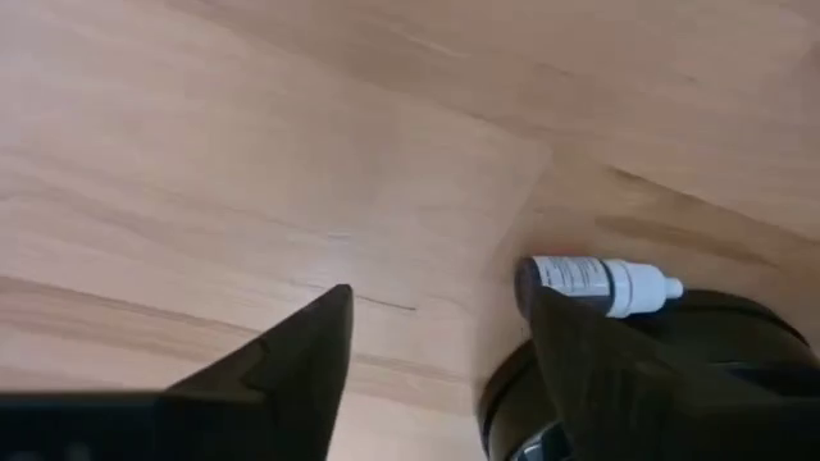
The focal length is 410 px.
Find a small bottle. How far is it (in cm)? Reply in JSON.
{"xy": [622, 287], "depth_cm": 11.6}
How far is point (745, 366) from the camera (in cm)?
11.5
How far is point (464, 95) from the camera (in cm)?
9.8
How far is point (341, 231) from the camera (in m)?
0.119
